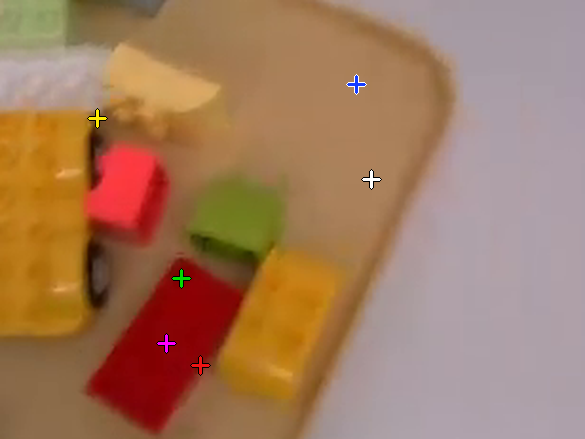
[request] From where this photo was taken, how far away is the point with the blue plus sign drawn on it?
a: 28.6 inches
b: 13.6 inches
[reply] b
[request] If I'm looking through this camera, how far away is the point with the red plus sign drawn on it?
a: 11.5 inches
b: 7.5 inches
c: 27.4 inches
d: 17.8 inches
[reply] a
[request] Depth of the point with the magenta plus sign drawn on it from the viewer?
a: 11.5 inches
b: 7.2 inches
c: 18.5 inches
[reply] a
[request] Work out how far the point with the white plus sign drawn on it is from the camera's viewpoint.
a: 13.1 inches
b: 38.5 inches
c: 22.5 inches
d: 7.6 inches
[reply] a
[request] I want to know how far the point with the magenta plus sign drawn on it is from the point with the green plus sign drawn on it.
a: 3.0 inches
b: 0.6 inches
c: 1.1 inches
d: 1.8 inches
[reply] c
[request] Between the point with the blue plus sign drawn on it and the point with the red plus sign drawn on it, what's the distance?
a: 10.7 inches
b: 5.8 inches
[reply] b
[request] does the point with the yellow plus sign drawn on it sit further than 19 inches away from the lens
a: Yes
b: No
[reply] b
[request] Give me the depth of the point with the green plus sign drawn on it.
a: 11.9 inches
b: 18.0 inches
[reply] a
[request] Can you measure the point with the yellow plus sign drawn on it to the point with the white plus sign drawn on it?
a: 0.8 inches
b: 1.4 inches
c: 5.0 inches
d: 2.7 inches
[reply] c
